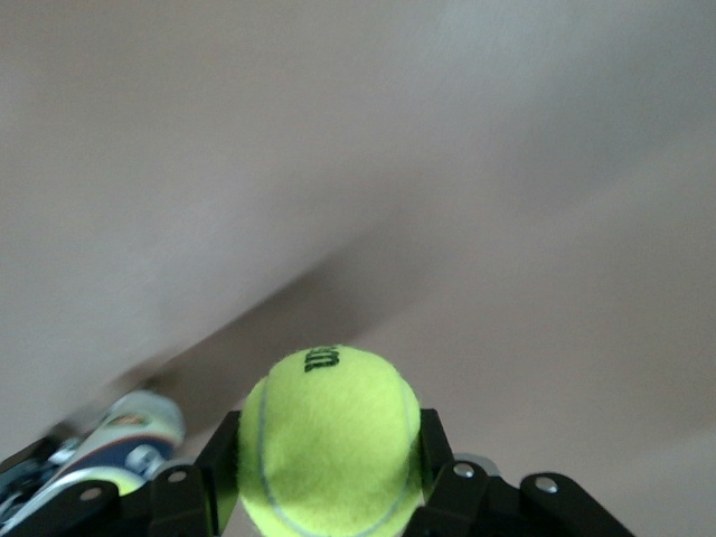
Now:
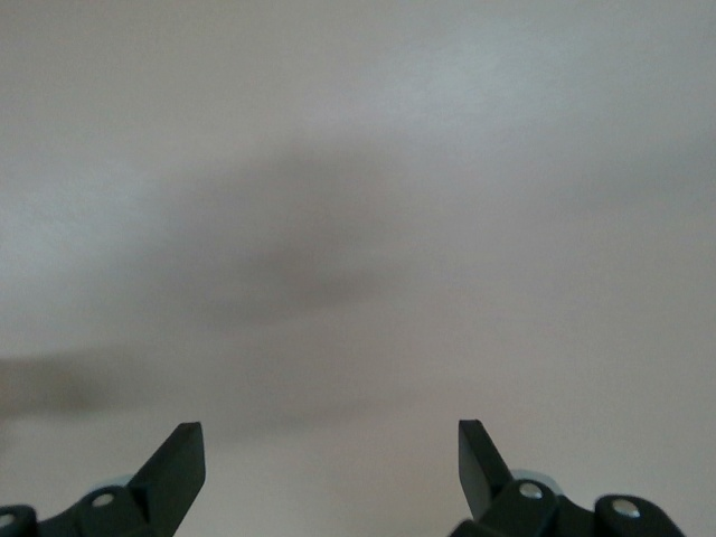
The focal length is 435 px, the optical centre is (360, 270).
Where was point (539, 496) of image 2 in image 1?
on the gripper
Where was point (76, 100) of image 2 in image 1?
out of view
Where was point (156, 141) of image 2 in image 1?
out of view
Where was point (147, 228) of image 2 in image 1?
[309, 95]
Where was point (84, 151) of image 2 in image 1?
[214, 25]
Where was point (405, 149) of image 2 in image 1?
out of view
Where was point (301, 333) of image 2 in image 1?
[533, 163]
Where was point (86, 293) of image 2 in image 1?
[261, 208]
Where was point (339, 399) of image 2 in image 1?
[602, 238]
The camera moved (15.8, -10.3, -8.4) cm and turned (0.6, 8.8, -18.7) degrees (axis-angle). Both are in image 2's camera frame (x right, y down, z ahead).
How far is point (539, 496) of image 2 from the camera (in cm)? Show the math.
In image 1: it moves with the camera, so can't triangulate
Depth by eye ≈ 10.1 cm
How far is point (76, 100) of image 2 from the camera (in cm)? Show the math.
In image 1: out of view, so can't triangulate
Depth by eye ≈ 37.5 cm
